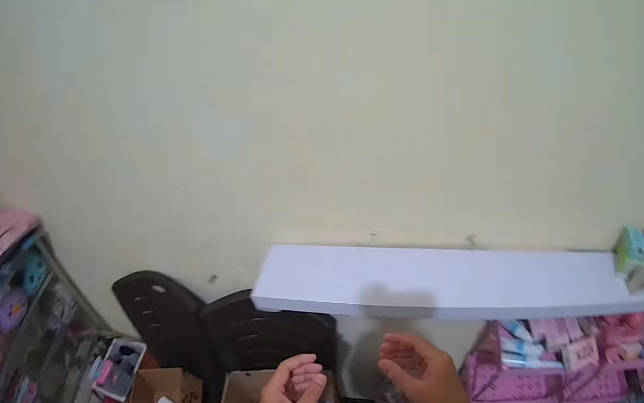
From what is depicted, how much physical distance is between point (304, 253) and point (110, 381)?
1.167 m

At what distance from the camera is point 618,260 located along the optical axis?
531mm

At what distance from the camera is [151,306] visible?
1044 millimetres

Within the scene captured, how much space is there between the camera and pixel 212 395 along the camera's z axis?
105.7cm

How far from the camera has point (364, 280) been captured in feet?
2.142

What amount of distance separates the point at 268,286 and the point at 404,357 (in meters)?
0.336

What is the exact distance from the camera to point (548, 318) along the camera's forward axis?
0.651 metres

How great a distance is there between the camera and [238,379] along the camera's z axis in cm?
84.8

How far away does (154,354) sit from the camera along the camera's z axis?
1180mm

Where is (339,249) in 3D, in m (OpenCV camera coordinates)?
(0.037, 0.101, 0.708)

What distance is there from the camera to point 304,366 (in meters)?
0.422

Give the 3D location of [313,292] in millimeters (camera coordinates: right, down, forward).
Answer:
(-19, 178, 642)

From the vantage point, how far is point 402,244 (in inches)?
27.16

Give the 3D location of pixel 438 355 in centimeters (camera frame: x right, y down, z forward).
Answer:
(14.1, 18.7, 35.7)
